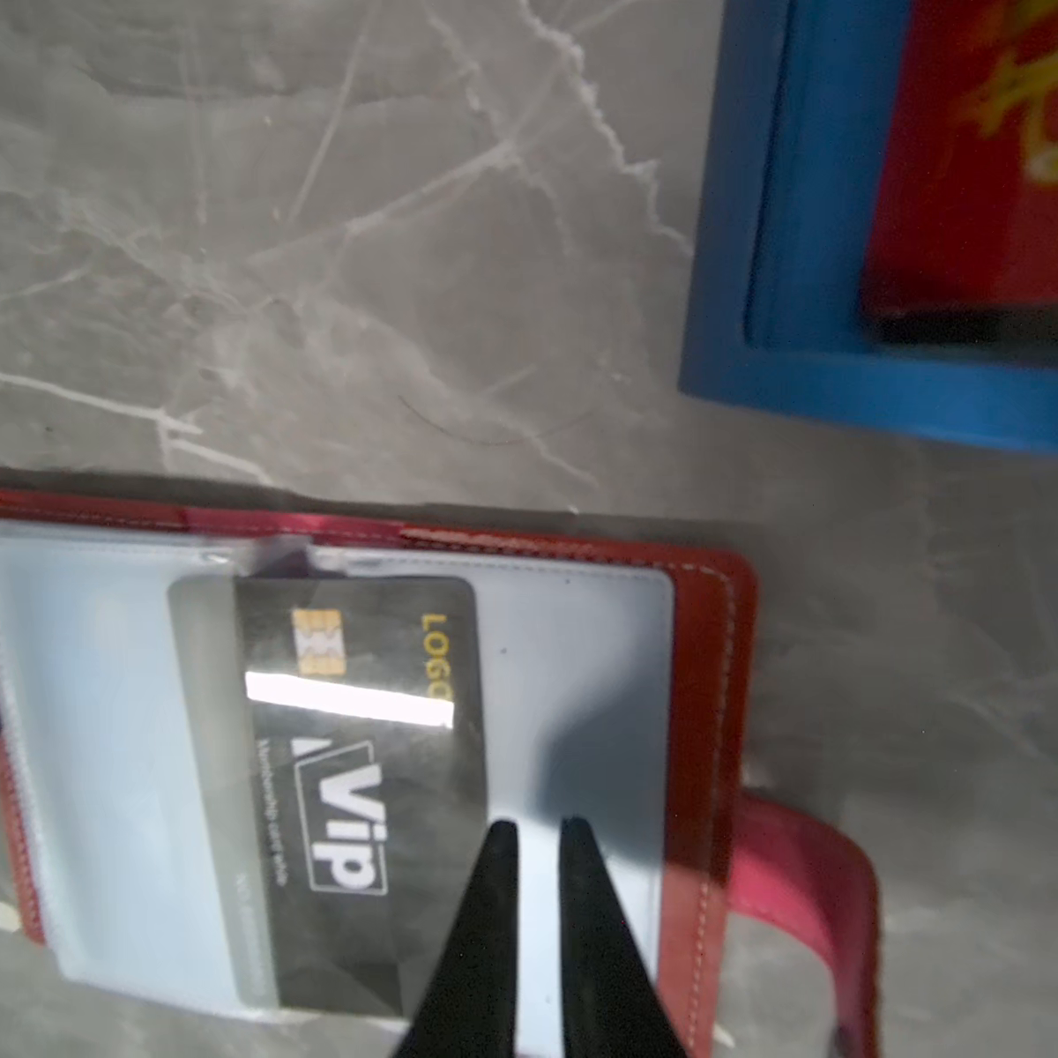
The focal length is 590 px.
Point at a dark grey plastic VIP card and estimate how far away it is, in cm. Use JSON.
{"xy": [362, 681], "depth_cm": 10.7}
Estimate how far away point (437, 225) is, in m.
0.094
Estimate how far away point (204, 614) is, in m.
0.111
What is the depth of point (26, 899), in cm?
14.7
